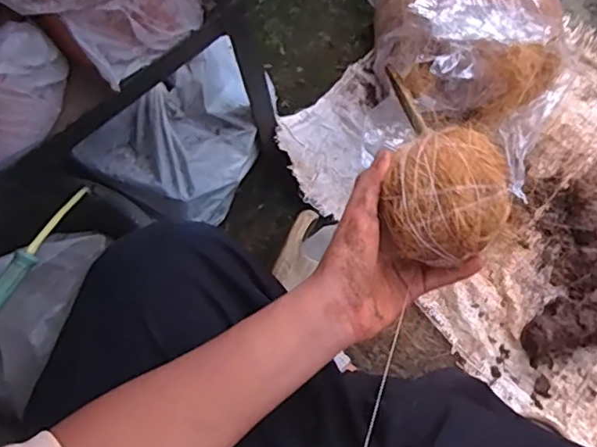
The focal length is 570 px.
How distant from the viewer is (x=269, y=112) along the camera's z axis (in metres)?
0.72

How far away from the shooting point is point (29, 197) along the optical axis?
0.53 m

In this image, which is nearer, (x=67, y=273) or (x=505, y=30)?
(x=67, y=273)

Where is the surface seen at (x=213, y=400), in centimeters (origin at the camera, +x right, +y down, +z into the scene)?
(-5.4, 11.8, 39.1)

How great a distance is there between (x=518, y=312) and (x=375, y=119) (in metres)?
0.31

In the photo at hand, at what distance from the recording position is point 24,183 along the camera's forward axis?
0.51m

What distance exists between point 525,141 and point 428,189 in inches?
15.01

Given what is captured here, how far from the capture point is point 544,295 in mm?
726

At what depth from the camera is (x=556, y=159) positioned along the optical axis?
0.78 m

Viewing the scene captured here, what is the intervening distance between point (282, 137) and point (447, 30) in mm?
251

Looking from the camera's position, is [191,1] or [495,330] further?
[495,330]

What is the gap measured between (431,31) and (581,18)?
1.087 feet

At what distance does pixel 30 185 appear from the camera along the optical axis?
0.52 m

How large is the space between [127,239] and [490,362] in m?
0.48

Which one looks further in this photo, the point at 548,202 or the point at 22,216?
the point at 548,202

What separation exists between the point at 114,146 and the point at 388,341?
42.0 cm

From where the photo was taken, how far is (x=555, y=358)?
706mm

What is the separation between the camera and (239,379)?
1.278 ft

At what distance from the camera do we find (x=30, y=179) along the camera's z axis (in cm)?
51.4

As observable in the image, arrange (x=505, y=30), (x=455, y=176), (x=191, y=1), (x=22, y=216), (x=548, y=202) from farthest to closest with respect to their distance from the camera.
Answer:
(x=548, y=202), (x=505, y=30), (x=22, y=216), (x=191, y=1), (x=455, y=176)

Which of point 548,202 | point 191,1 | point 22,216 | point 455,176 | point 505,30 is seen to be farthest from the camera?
point 548,202

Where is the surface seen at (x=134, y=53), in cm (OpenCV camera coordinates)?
(-13.2, -14.1, 48.7)

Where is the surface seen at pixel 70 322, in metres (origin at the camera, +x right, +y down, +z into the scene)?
(-0.174, 0.077, 0.469)
